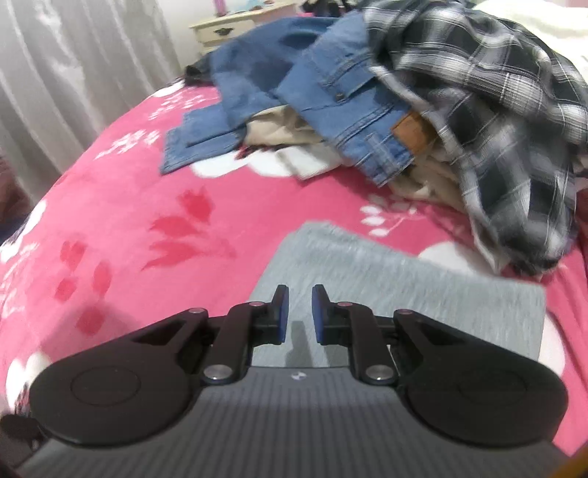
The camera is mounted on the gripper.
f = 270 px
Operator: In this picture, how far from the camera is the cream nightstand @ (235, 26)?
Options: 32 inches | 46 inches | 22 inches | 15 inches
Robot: 46 inches
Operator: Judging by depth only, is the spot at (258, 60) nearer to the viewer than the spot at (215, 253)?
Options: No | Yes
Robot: No
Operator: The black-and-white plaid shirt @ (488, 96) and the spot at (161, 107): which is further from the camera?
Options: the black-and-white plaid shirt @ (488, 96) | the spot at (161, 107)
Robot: the spot at (161, 107)
